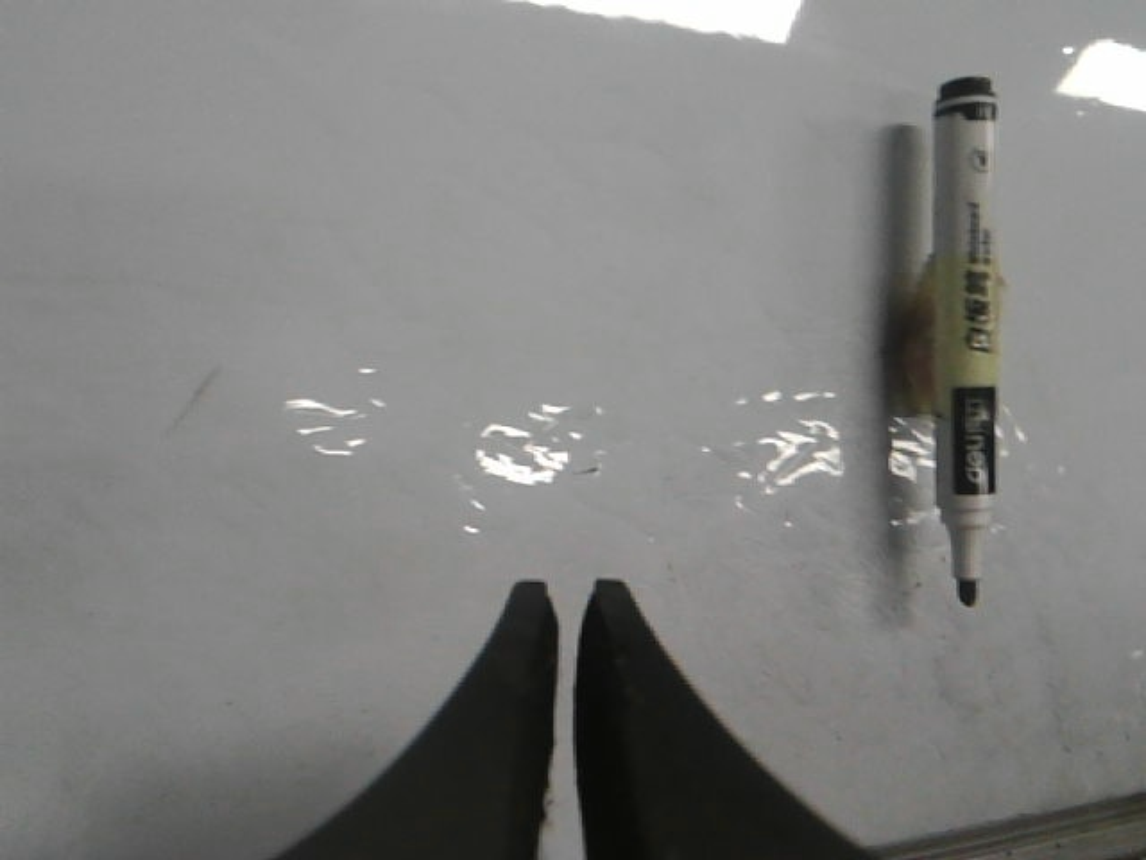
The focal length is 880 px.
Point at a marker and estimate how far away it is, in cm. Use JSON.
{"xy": [964, 242], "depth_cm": 23.0}
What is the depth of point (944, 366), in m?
0.23
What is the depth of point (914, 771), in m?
0.26
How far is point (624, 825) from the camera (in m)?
0.07
